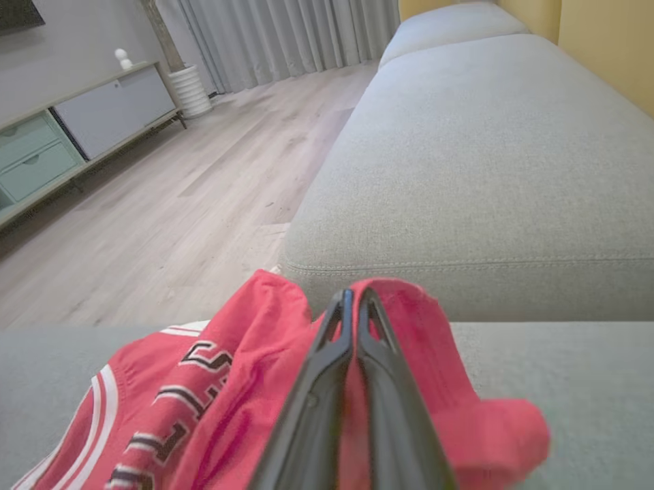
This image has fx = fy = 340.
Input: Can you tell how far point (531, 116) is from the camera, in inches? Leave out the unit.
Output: 20.1
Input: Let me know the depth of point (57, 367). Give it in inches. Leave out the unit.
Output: 13.1
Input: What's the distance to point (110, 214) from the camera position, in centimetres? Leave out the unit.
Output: 173.9
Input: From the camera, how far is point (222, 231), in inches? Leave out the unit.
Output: 50.0
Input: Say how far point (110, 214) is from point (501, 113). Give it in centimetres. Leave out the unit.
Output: 180.7
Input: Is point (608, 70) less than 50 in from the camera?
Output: yes
